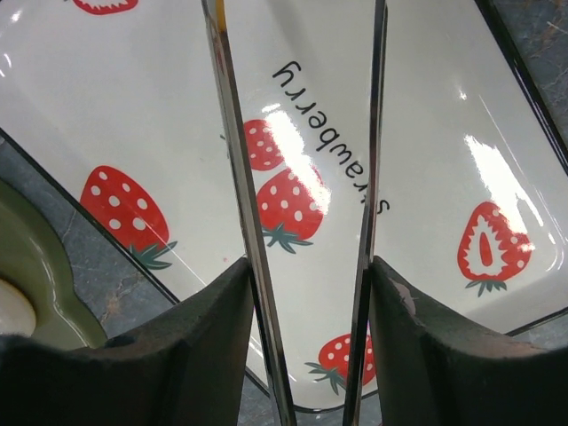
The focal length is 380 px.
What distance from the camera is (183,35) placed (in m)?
0.218

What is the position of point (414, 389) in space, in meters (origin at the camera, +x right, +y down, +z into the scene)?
(0.025, 0.034, 0.072)

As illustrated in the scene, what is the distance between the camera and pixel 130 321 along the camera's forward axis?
1.063 feet

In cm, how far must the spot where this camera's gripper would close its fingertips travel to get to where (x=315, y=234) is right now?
10.9

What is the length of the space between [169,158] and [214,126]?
38mm

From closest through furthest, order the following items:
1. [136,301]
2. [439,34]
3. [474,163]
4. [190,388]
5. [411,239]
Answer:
[190,388], [439,34], [474,163], [411,239], [136,301]

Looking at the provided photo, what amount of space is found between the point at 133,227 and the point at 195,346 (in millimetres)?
222

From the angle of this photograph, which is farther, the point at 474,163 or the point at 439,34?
the point at 474,163

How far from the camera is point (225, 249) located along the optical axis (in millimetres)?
274

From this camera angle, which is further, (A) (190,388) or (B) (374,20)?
(B) (374,20)

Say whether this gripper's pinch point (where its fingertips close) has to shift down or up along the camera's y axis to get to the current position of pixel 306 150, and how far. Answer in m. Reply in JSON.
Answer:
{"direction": "up", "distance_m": 0.057}

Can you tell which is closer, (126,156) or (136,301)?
(126,156)

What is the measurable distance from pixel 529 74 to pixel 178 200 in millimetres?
218

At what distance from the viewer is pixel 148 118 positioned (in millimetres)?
243

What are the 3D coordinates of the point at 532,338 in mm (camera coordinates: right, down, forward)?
(184, 93, 268)

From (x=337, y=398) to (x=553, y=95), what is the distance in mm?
261

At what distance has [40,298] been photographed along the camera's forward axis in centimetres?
31.4

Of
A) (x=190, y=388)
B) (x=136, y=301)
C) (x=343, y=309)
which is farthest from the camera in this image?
(x=136, y=301)

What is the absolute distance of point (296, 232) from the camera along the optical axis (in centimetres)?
25.9

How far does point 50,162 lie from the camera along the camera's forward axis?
10.16 inches

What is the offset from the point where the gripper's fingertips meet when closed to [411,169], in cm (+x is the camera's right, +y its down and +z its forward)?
(6.7, -4.5, 7.9)

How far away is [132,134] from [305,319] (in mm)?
175

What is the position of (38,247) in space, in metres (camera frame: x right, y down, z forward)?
(-0.174, 0.024, 0.285)

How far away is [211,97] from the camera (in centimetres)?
23.0

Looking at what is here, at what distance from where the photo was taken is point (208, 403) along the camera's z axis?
79mm

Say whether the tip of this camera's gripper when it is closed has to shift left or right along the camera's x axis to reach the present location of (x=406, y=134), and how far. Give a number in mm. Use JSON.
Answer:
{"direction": "right", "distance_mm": 62}

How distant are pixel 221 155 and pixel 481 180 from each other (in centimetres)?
16.0
